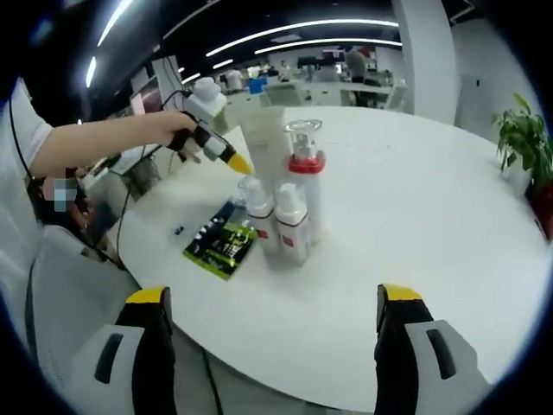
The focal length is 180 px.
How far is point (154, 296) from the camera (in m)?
0.081
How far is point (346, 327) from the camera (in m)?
0.161
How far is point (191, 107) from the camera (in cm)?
26.4
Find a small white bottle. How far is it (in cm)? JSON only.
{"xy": [290, 211], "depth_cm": 18.0}
